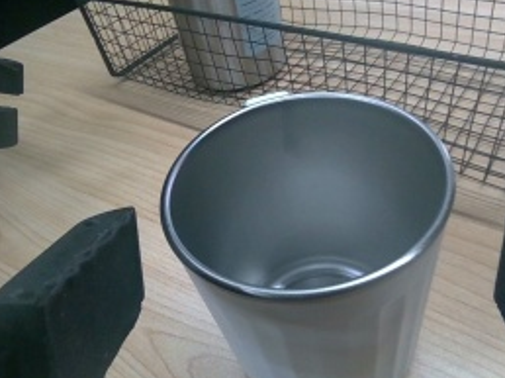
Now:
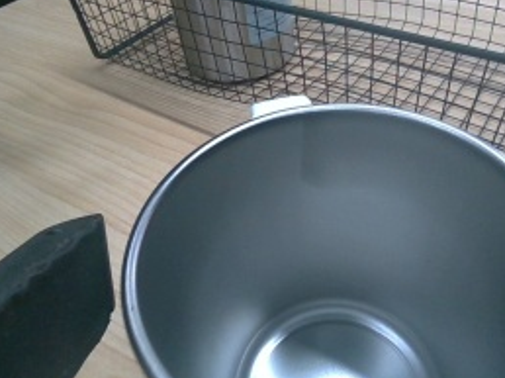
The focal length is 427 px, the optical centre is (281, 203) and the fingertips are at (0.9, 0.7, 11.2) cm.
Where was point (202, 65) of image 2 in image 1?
[206, 77]
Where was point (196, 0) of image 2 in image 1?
[198, 22]
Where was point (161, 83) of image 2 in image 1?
[170, 94]
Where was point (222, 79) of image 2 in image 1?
[223, 88]
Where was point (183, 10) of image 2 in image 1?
[186, 31]
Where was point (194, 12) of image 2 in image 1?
[196, 32]
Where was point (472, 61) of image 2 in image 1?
[425, 59]
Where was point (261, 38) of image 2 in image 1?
[254, 50]
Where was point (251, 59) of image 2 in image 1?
[247, 69]
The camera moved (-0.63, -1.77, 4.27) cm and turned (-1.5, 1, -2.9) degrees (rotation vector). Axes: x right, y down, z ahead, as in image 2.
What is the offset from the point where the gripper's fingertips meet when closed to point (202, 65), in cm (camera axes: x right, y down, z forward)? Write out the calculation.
Same point in image 1: (206, 77)
Lens distortion: small
Without the rotation = (206, 77) rotated by (1.5, -1, 2.9) degrees = (204, 60)
Parallax in y = 60 − 65 = -5 px, too small to triangulate
Depth ≈ 31.0 cm
Right of the camera = (x − centre x) × depth / focal length = (202 − 281) × 31.0 / 427 = -5.7 cm
Down from the camera = (y − centre y) × depth / focal length = (65 − 203) × 31.0 / 427 = -10.0 cm
From the fingertips = (right, down, depth) − fingertips = (-5.7, -10.0, 31.0) − (0.9, 0.7, 11.2) = (-6.6, -10.7, 19.8) cm
Between the fingers? no
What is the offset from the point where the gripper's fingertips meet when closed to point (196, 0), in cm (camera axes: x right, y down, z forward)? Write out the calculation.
Same point in image 1: (198, 22)
Lens distortion: small
Without the rotation = (198, 22) rotated by (1.5, -1, 2.9) degrees = (199, 4)
Parallax in y = 4 − 0 = 4 px, too small to triangulate
Depth ≈ 27.1 cm
Right of the camera = (x − centre x) × depth / focal length = (196 − 281) × 27.1 / 427 = -5.4 cm
Down from the camera = (y − centre y) × depth / focal length = (0 − 203) × 27.1 / 427 = -12.9 cm
From the fingertips = (right, down, depth) − fingertips = (-5.4, -12.9, 27.1) − (0.9, 0.7, 11.2) = (-6.3, -13.6, 15.9) cm
Between the fingers? no
